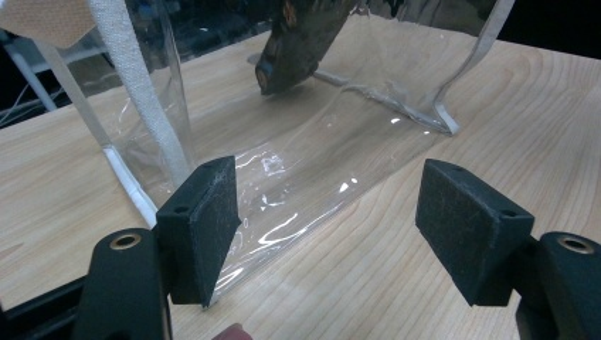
<question>Does the point at x=330, y=240 lie farther from the camera than the point at x=244, y=136?
[1] Yes [2] No</question>
<answer>[2] No</answer>
<question>How far back from the point at x=291, y=241 is the point at x=203, y=97 along the optical axis?
[1] 23.9 centimetres [2] 57.3 centimetres [3] 37.0 centimetres [4] 15.5 centimetres</question>
<answer>[4] 15.5 centimetres</answer>
<question>What's the distance from my viewpoint to the point at x=451, y=95?
[1] 32.3 centimetres [2] 20.9 centimetres</question>
<answer>[1] 32.3 centimetres</answer>
<question>Taking the point at x=510, y=231 as the closer one, how much farther is the point at x=384, y=89?
[1] 16.0 centimetres [2] 27.0 centimetres</question>
<answer>[2] 27.0 centimetres</answer>
<question>Distance, the point at x=451, y=95 to the point at x=330, y=240?
[1] 22.5 centimetres [2] 107.7 centimetres [3] 49.2 centimetres [4] 235.8 centimetres</question>
<answer>[1] 22.5 centimetres</answer>
